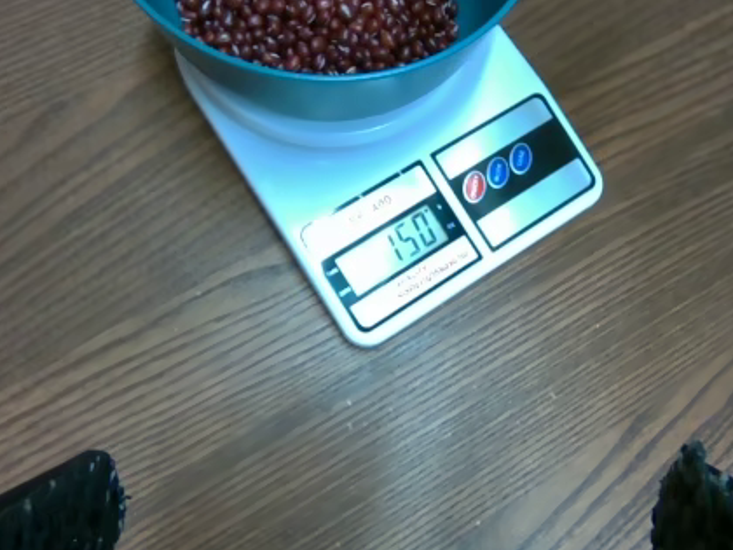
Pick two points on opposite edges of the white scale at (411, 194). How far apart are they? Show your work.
Actual size ≈ 15.0 cm
Edge pixels: (266, 208), (516, 49)
Apparent size = √((516 − 266)² + (208 − 49)²) = 296 px
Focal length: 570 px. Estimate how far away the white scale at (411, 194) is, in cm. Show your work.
Depth = focal length × actual size ÷ apparent size = 570 × 15.0 ÷ 296 = 28.9 cm
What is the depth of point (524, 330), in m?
0.280
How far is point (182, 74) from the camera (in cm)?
26.9
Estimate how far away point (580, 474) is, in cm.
26.7
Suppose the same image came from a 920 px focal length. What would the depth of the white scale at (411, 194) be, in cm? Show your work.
Depth = focal length × actual size ÷ apparent size = 920 × 15.0 ÷ 296 = 46.6 cm
